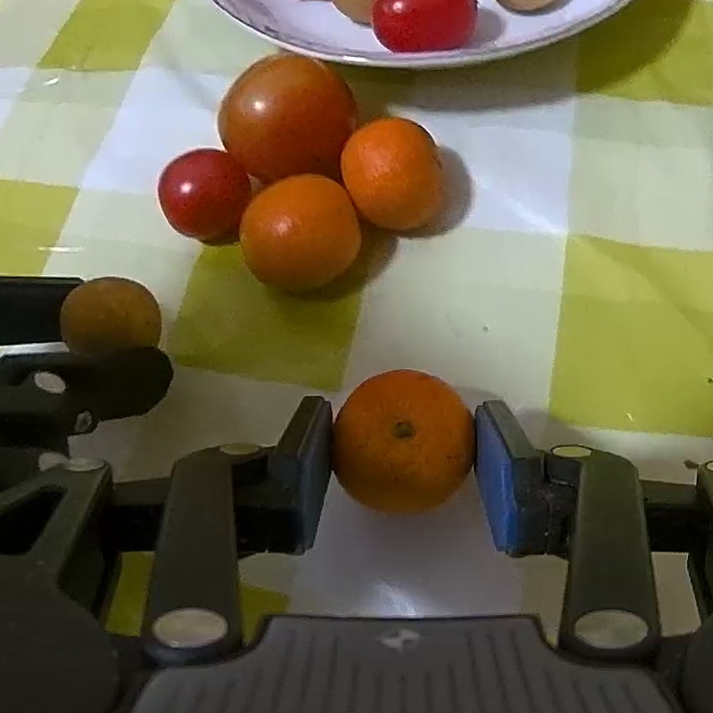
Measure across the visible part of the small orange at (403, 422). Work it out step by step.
Actual span ≈ 2.9 cm
Edges: (403, 370), (403, 512)
Apparent span = 512 − 370 = 142 px
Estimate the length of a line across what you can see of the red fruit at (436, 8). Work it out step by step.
Actual span ≈ 3.4 cm
Edges: (373, 8), (477, 8)
Apparent span = 477 − 373 = 104 px
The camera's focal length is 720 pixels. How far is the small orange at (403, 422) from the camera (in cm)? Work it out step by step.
Distance from the camera = focal length × actual span / apparent span = 720 × 2.9 / 142 = 14.7 cm
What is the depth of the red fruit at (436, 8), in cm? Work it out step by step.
Distance from the camera = focal length × actual span / apparent span = 720 × 3.4 / 104 = 23.5 cm
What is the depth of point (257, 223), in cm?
19.9
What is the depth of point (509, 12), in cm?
24.9
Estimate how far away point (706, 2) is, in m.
0.25
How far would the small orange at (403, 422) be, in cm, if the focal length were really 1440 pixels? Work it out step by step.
Distance from the camera = focal length × actual span / apparent span = 1440 × 2.9 / 142 = 29.4 cm
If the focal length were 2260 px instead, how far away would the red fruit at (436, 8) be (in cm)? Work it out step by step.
Distance from the camera = focal length × actual span / apparent span = 2260 × 3.4 / 104 = 73.9 cm
